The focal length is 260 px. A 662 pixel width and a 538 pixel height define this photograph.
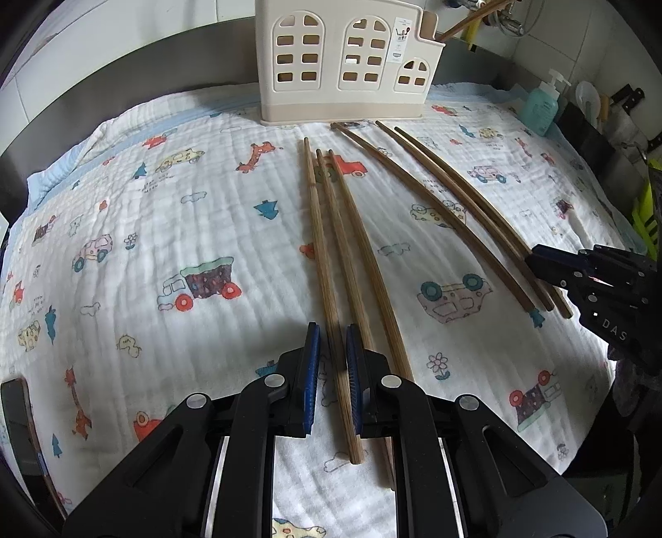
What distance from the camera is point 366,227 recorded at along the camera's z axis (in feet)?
0.54

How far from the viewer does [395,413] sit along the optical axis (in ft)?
0.21

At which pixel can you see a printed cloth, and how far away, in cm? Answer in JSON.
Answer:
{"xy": [166, 215], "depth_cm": 15.5}

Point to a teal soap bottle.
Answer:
[540, 106]

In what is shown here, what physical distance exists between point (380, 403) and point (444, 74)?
0.54 m

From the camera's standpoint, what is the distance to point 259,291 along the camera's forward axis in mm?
135

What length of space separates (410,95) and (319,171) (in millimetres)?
155

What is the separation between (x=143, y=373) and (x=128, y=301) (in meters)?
0.05

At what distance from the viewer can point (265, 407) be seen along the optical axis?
0.06m

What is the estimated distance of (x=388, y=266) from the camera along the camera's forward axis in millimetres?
150

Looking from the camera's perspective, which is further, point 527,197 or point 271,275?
point 527,197

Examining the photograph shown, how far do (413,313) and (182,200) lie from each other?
0.586 feet

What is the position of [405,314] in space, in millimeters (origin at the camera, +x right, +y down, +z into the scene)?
(39, 26, 135)

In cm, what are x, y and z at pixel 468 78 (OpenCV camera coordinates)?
(28.3, -39.9, 37.1)

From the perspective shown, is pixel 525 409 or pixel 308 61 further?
pixel 308 61

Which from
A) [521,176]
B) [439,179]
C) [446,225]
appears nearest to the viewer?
[446,225]

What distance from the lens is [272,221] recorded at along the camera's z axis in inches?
6.27

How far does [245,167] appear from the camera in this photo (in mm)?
185

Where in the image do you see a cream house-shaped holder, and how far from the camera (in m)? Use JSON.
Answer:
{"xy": [339, 62], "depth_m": 0.177}

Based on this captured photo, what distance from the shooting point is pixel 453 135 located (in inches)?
9.85
